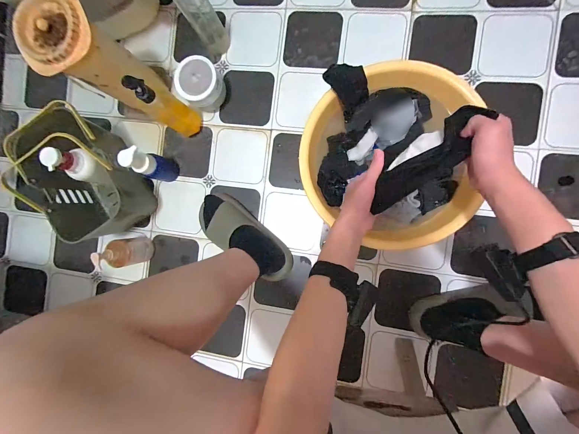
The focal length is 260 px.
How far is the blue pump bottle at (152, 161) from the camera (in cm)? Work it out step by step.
Opposite edges: (117, 154), (179, 175)
Physical size ≈ 15.5 cm
Size in pixels = sqrt((179 - 117)^2 + (175 - 154)^2) = 65 px
Distance from the camera = focal length * physical size / size in pixels = 260 * 15.5 / 65 = 62.0 cm
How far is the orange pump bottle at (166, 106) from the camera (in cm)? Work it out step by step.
Opposite edges: (121, 81), (202, 128)
Physical size ≈ 21.1 cm
Size in pixels = sqrt((202 - 121)^2 + (128 - 81)^2) = 94 px
Distance from the camera = focal length * physical size / size in pixels = 260 * 21.1 / 94 = 58.4 cm
